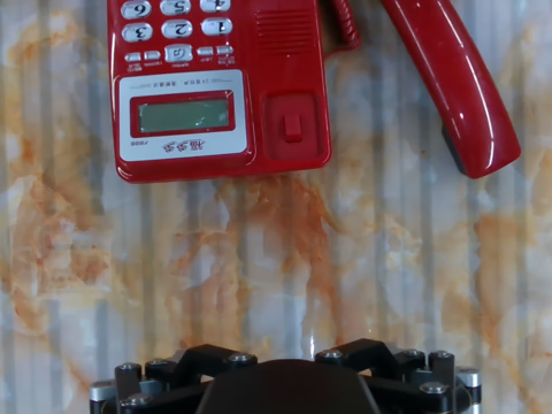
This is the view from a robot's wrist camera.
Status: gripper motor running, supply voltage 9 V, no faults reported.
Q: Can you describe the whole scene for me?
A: A red corded desk phone sits upside down to the camera on a surface with an orange, white and grey marbled pattern. Its red handset is off the hook and lies to the right of the base. The black gripper shows at the bottom edge of the view.
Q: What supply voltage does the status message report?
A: The reported supply voltage is 9 V.
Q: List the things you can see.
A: A red phone base with a keypad and small screen, a red handset, a coiled red cord, a marbled surface and a black gripper.
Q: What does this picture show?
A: It shows a robot gripper's view of a red desk phone with its handset off the hook on a marbled surface.
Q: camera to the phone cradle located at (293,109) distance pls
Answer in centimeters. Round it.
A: 40 centimeters.
